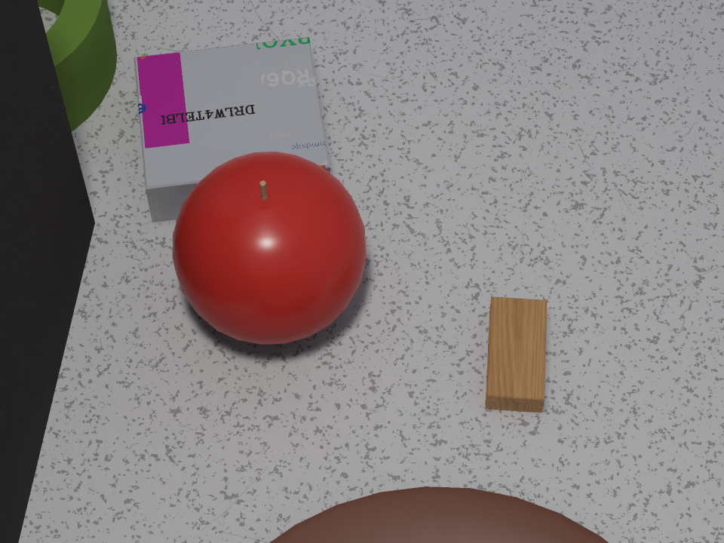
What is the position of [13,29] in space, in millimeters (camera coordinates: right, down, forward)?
(-124, -86, 605)

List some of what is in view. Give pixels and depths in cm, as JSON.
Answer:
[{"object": "block", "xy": [516, 354], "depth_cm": 70.7}]

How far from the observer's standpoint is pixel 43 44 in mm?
646

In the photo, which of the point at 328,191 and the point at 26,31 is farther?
the point at 328,191

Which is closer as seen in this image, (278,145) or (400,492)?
(400,492)

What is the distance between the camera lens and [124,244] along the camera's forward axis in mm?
753

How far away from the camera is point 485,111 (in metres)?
0.789

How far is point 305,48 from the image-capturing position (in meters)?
0.775

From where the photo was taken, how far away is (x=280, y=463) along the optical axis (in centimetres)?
69.6

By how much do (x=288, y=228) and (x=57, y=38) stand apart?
160 millimetres

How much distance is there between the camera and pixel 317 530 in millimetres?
665

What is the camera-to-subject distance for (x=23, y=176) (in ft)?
2.083

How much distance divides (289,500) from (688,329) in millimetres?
186

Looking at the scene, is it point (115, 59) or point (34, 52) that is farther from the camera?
point (115, 59)

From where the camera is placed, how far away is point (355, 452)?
0.698 m

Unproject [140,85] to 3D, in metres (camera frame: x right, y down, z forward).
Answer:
(-0.100, -0.084, 0.764)

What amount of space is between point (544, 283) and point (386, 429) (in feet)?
0.324

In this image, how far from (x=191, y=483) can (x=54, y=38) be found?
0.211 metres
